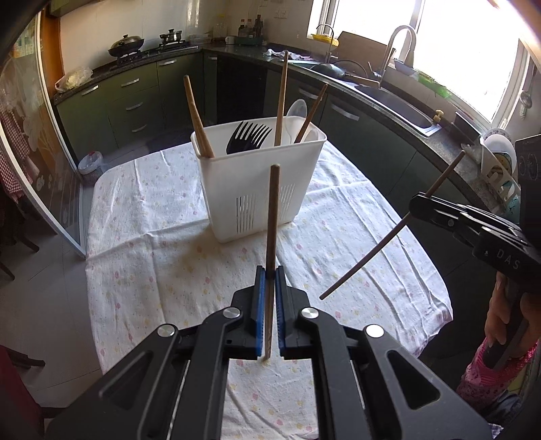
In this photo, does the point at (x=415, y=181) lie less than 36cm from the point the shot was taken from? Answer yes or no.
No.
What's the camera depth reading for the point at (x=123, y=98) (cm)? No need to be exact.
About 111cm.
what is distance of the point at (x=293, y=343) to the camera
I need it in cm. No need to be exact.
About 7cm.
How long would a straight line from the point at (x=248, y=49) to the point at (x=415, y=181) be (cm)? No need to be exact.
About 138cm.
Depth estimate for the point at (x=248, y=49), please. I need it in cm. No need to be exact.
About 111cm.
